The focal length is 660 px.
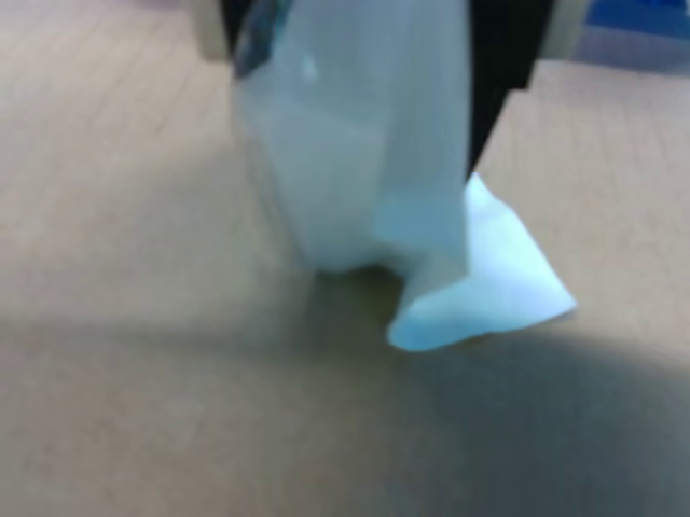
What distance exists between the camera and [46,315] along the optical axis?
0.324ft

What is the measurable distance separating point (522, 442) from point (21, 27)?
13.6 centimetres

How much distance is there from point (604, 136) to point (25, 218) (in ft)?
0.385

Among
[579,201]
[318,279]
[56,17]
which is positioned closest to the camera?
[318,279]

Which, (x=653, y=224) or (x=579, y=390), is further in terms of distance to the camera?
(x=653, y=224)

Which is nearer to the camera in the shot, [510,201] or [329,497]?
[329,497]

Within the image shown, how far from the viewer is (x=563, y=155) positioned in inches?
5.57

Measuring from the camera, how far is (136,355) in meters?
0.096

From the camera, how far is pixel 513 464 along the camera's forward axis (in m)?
0.092

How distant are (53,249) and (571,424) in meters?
0.084

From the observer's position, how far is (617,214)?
0.130 m

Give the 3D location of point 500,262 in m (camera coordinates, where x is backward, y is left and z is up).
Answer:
(-0.112, -0.026, -0.001)

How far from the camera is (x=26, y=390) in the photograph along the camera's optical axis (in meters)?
0.090

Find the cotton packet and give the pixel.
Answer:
(367, 162)

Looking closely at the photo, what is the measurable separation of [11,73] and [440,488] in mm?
117

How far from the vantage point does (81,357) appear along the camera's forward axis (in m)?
0.095

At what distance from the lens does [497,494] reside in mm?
88

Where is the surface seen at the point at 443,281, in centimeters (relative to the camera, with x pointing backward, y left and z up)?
(-10.6, -1.5, -0.4)
